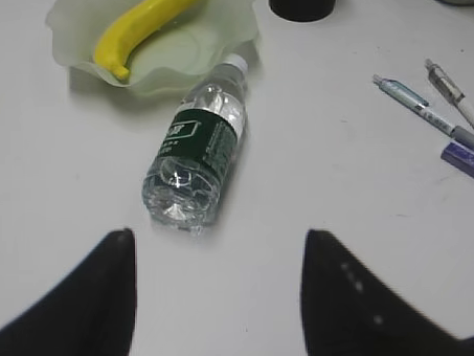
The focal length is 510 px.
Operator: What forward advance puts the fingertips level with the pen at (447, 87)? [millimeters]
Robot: 382
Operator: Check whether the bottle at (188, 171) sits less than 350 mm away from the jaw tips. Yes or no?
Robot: yes
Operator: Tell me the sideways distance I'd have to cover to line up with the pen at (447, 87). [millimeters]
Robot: right 227
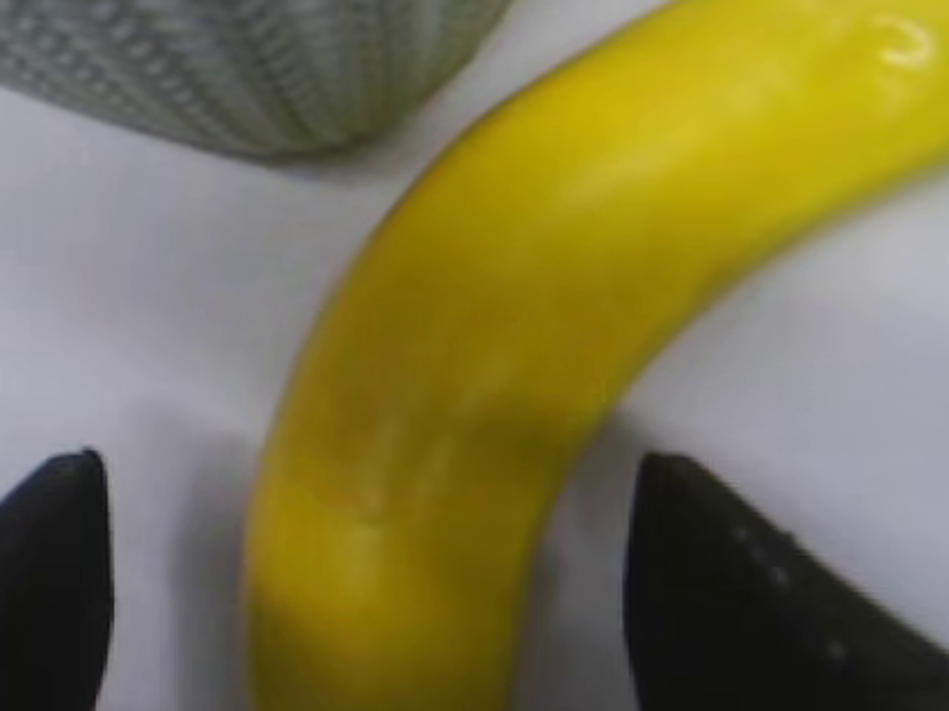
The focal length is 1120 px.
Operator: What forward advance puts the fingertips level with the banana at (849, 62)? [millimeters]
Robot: 22
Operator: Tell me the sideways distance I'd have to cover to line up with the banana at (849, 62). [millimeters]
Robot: right 52
